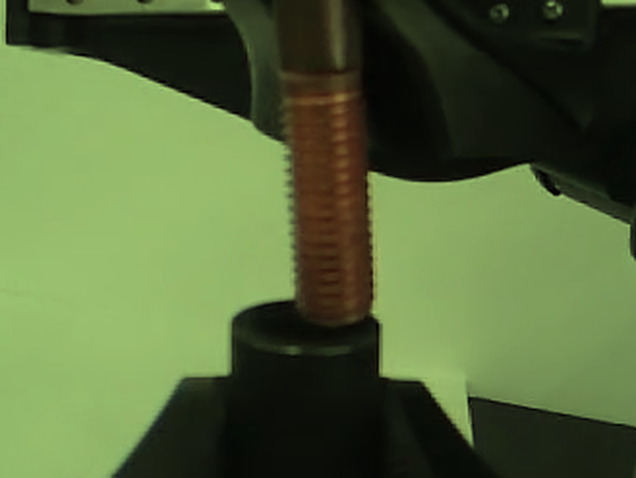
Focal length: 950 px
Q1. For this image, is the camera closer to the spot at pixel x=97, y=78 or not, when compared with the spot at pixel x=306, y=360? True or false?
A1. False.

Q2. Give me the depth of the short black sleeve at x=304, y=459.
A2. Approx. 10.3 cm.

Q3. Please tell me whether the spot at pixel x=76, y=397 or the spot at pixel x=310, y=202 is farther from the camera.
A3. The spot at pixel x=76, y=397.

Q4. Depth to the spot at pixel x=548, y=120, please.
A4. Approx. 15.3 cm.

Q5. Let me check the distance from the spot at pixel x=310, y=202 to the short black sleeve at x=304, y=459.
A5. Approx. 2.8 cm.

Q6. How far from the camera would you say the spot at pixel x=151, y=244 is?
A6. Approx. 69.6 cm.

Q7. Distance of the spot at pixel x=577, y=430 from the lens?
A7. Approx. 73.8 cm.

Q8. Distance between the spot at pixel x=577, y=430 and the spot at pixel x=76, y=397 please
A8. Approx. 37.2 cm.

